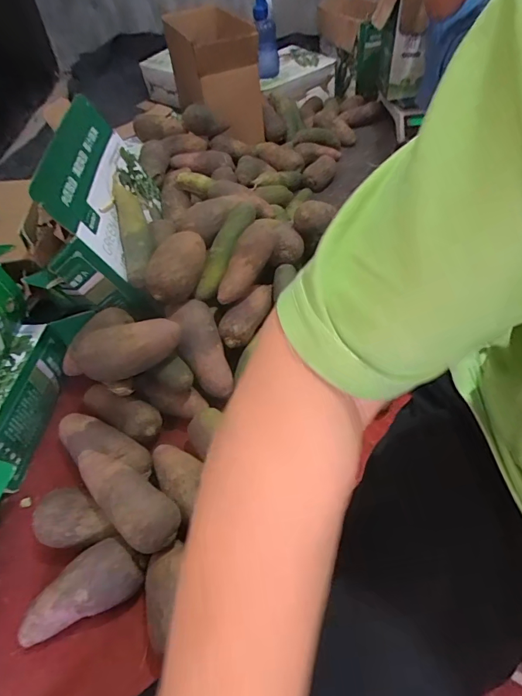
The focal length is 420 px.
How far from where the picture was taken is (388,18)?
4.068 ft

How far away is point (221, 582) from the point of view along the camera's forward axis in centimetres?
16.5

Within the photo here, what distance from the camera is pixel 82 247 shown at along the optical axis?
70.4 cm

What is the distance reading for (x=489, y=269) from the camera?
0.536ft

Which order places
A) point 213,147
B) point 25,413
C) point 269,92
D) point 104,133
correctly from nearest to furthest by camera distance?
point 25,413
point 104,133
point 213,147
point 269,92

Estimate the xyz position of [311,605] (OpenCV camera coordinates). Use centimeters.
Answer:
(2.0, 10.2, 16.8)

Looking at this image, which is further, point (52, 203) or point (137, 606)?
point (52, 203)

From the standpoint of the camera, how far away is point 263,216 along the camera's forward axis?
2.960 ft

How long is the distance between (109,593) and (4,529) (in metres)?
0.251

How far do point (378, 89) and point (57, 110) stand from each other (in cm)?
114.0

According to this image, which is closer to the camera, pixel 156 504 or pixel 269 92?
pixel 156 504

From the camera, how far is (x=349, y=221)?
0.193 meters

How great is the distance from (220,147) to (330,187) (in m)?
0.354

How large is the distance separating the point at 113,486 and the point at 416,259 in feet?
1.756

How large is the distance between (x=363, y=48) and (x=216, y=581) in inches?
72.12

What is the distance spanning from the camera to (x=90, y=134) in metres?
0.825

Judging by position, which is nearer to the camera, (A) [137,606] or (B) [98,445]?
(A) [137,606]

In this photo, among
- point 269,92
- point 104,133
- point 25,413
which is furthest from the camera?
point 269,92

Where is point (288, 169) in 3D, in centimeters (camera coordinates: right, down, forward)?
(8.2, -53.7, 127.0)

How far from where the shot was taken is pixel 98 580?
1.755 feet

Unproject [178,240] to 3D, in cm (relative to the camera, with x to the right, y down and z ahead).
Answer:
(-14.5, -18.9, 74.4)

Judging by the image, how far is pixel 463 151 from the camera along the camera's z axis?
159mm

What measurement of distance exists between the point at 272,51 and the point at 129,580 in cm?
168.8
